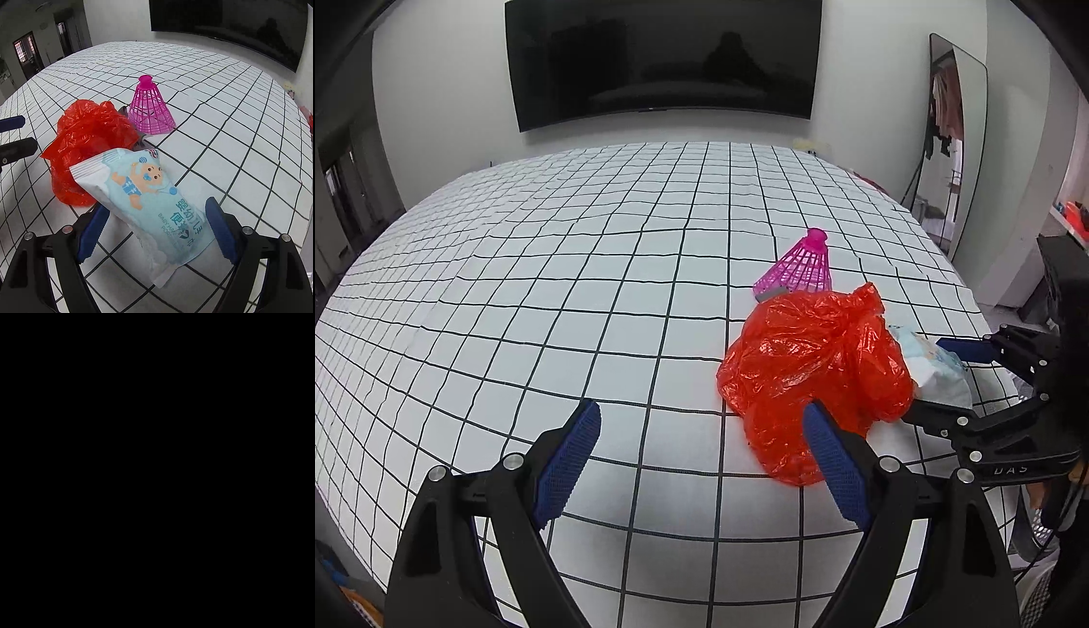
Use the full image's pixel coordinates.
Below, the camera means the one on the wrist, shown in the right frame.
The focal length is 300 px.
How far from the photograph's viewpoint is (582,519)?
130 millimetres

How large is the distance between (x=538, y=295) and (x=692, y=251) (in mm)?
155

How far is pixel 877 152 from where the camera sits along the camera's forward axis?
3.637ft

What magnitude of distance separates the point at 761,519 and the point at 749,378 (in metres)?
0.081

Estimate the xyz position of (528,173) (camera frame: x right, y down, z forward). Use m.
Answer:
(-0.368, -0.319, 0.492)

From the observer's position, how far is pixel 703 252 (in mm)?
285

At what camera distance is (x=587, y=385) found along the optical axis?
0.618 feet

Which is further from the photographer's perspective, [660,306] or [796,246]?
[660,306]

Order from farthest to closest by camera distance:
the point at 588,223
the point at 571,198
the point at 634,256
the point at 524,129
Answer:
the point at 524,129 → the point at 571,198 → the point at 588,223 → the point at 634,256

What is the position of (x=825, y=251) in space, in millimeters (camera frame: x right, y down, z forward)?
(87, -52, 196)

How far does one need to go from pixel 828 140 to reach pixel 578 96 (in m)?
1.181

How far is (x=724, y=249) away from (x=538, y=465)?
256 millimetres

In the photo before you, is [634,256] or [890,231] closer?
[634,256]

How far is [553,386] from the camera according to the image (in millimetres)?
186

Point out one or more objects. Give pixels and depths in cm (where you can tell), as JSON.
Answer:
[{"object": "dark television", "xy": [664, 58]}, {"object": "pink shuttlecock", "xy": [804, 270], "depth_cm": 20.5}, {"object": "white table", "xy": [556, 270], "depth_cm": 26.9}, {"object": "pale blue wipes packet", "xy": [938, 367], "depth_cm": 13.1}, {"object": "tall mirror", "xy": [954, 144]}, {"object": "crumpled red plastic bag", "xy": [814, 357], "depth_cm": 13.8}]

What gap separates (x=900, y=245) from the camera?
0.316m

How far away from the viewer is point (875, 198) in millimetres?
414

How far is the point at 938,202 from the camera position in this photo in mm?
1078
